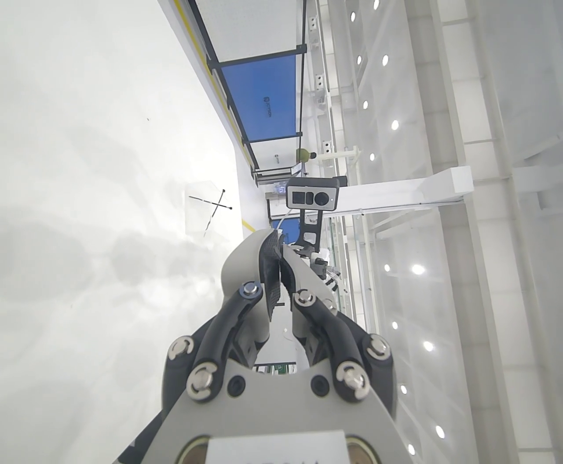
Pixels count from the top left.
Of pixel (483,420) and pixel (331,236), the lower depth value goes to pixel (483,420).
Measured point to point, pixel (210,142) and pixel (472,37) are 436 cm apart.
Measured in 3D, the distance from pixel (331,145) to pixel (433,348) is 477 cm.
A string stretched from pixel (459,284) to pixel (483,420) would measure 186 cm.
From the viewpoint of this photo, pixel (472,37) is 253 cm away.
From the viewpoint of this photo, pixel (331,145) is 497 cm away.
